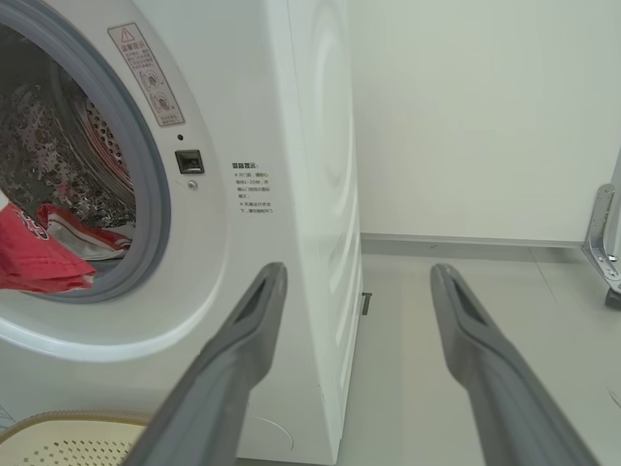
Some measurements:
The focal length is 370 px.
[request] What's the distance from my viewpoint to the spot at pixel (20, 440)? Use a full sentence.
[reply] The camera is separated from the spot at pixel (20, 440) by 18 in.
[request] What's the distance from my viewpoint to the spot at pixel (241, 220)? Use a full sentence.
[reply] The camera is separated from the spot at pixel (241, 220) by 13 in.
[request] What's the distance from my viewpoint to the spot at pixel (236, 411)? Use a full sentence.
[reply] The camera is separated from the spot at pixel (236, 411) by 3 in.
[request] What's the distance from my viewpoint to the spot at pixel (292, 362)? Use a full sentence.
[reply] The camera is separated from the spot at pixel (292, 362) by 16 in.
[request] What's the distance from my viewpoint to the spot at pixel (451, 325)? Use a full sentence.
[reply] The camera is separated from the spot at pixel (451, 325) by 4 in.
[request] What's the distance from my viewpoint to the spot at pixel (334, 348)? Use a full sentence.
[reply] The camera is separated from the spot at pixel (334, 348) by 19 in.
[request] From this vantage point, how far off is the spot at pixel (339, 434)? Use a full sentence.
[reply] The distance from the camera to the spot at pixel (339, 434) is 20 in.
